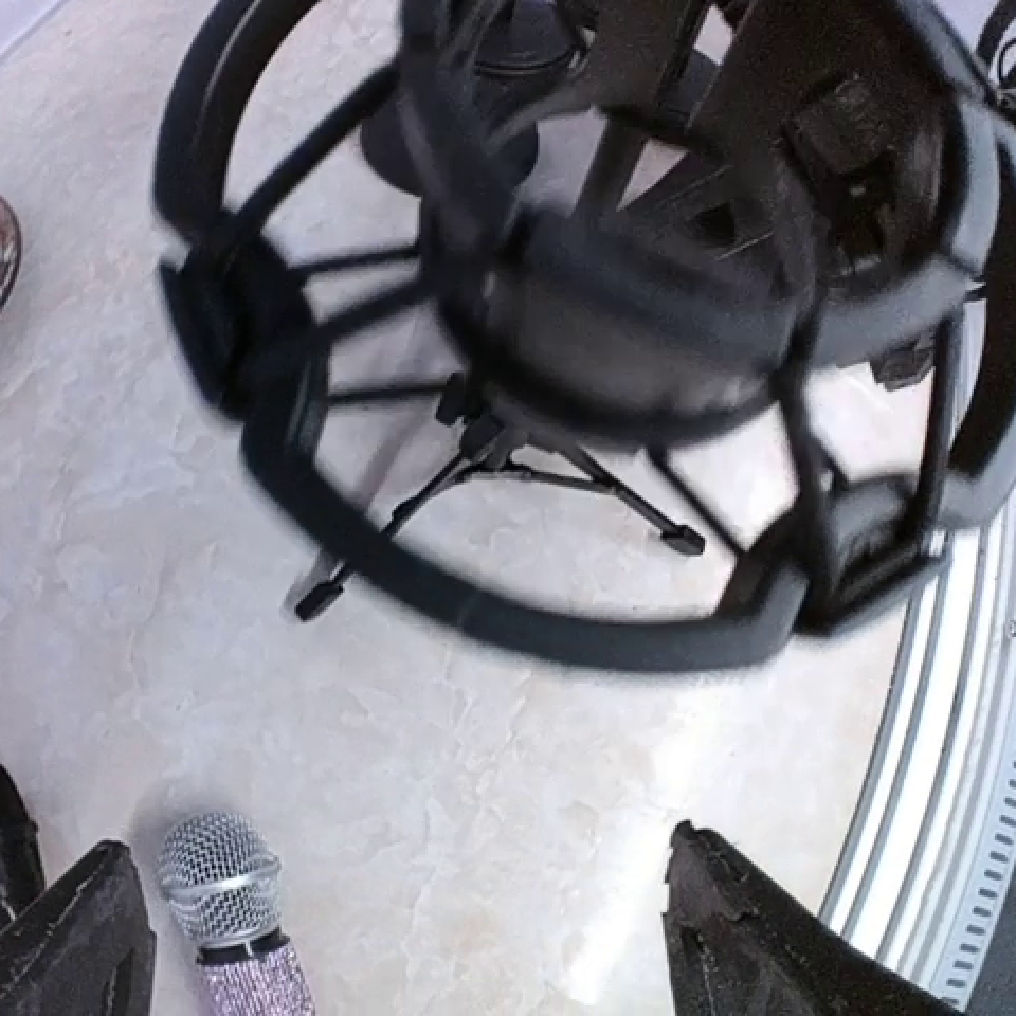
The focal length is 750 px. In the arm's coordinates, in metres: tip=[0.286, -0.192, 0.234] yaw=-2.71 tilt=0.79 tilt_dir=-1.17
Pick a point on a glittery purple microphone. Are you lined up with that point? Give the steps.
Glittery purple microphone: at (219, 868)
Going straight down, the gripper lands at: (392, 798)
Gap right in the image ≈ -0.067 m
Gap up in the image ≈ -0.025 m
Image right, in the arm's axes = (cos(yaw), sin(yaw)) = (cos(-2.71), sin(-2.71)) = (-0.908, -0.418)
Image up, in the arm's axes = (-sin(yaw), cos(yaw)) = (0.418, -0.908)
Move = gap right × image right + gap up × image up = -0.067 × (-0.908, -0.418) + (-0.025) × (0.418, -0.908) = (0.050, 0.051) m
Target = tip + move = (0.286, -0.192) + (0.050, 0.051) = (0.336, -0.141) m
Distance to move = √(0.050² + 0.051²) = 0.071 m
Lined up (within 0.02 m)? 0.071 ≥ 0.02, so no
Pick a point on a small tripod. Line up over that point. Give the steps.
Small tripod: at (487, 443)
Going straight down, the gripper lands at: (392, 798)
Gap right in the image ≈ 0.047 m
Gap up in the image ≈ 0.157 m
Image right, in the arm's axes = (cos(yaw), sin(yaw)) = (cos(-2.71), sin(-2.71)) = (-0.908, -0.418)
Image up, in the arm's axes = (-sin(yaw), cos(yaw)) = (0.418, -0.908)
Move = gap right × image right + gap up × image up = 0.047 × (-0.908, -0.418) + 0.157 × (0.418, -0.908) = (0.023, -0.162) m
Target = tip + move = (0.286, -0.192) + (0.023, -0.162) = (0.309, -0.354) m
Distance to move = √(0.023² + (-0.162)²) = 0.164 m
Already lined up (within 0.02 m)? 0.164 ≥ 0.02, so no
